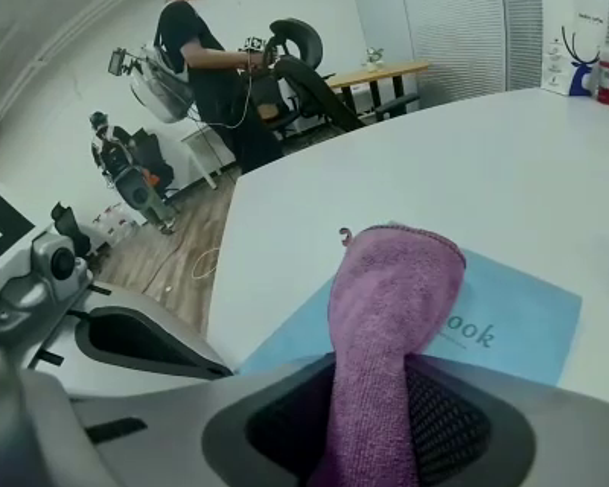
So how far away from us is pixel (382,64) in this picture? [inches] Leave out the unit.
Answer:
56.8
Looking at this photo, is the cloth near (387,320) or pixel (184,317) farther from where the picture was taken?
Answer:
pixel (184,317)
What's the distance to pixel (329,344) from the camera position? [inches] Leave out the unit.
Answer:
5.2
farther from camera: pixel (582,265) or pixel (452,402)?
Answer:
pixel (582,265)
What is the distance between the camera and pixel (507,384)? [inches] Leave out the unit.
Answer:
1.8
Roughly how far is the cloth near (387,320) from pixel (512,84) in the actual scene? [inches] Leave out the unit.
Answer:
70.4
